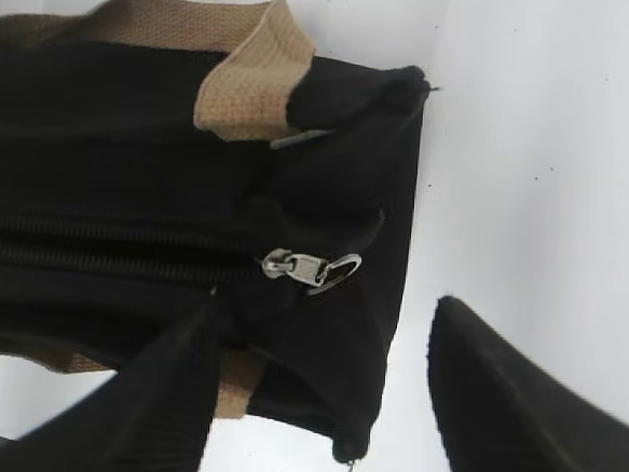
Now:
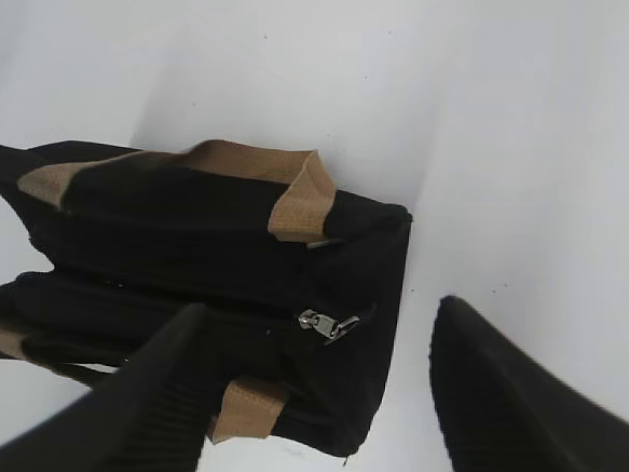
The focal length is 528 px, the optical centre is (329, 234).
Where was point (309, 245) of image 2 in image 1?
[273, 144]
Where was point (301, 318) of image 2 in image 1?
[266, 263]
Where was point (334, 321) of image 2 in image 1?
[321, 261]
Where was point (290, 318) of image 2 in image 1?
[249, 264]
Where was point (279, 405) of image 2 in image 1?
[246, 395]
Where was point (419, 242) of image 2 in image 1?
[436, 122]
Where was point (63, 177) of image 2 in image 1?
out of view
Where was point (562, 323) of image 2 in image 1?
[625, 213]
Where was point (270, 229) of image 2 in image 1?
[198, 123]
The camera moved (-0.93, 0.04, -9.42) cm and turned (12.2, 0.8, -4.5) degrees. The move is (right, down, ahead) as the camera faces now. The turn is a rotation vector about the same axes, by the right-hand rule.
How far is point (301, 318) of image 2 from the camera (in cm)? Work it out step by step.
Same point in image 1: (266, 263)
Lens distortion: small
With the camera's turn undone = (266, 263) rotated by (-12.2, -0.8, 4.5) degrees = (250, 373)
Parallax in y = 373 − 318 = 55 px
Pixels from centre = 373 − 234 = 139 px
Depth = (focal length × move down − pixels from centre × move ahead) / parallax = (528 × 0.04 − 139 × (-9.42)) / 55 = (21.12 − (-1309.38)) / 55 = 1330.5 / 55 = 24.2 cm
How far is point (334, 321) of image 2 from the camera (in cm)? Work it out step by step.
Same point in image 1: (321, 261)
Lens distortion: small
With the camera's turn undone = (321, 261) rotated by (-12.2, -0.8, 4.5) degrees = (307, 376)
Parallax in y = 376 − 321 = 55 px
Pixels from centre = 376 − 234 = 142 px
Depth = (focal length × move down − pixels from centre × move ahead) / parallax = (528 × 0.04 − 142 × (-9.42)) / 55 = (21.12 − (-1337.64)) / 55 = 1358.76 / 55 = 24.7 cm
